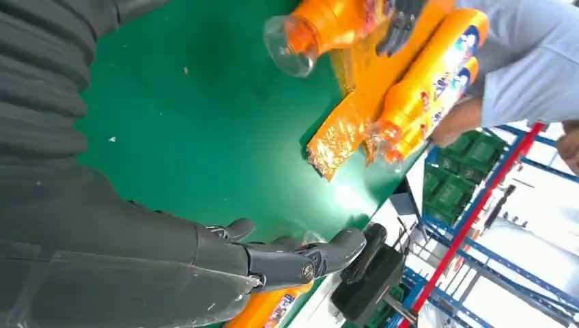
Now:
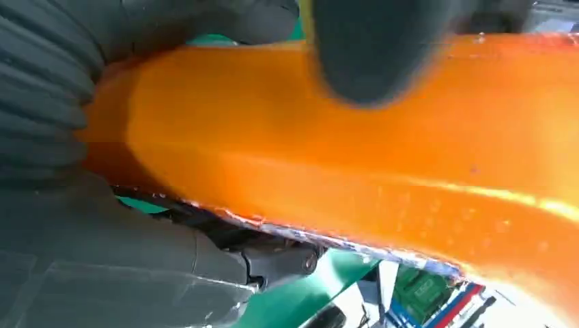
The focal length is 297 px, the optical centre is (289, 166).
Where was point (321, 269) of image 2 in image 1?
[356, 191]
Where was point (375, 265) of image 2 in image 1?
[403, 176]
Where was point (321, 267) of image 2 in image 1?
[356, 189]
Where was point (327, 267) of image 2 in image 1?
[361, 188]
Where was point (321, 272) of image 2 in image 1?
[357, 194]
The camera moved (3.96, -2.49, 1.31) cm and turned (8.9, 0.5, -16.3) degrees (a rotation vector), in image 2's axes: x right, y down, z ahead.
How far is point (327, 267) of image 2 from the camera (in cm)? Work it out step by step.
In image 1: (361, 188)
Lens distortion: small
Corrected for the turn = (361, 188) rotated by (-8.9, -0.5, 16.3) degrees = (344, 254)
Parallax in x = 344 − 327 = 17 px
Pixels from centre = 344 − 289 = 55 px
Depth = (focal length × move right − pixels from centre × move ahead) ÷ parallax = (297 × 3.96 − 55 × 1.31) ÷ 17 = (1176.12 − 72.05) ÷ 17 = 1104.07 ÷ 17 = 64.9 cm
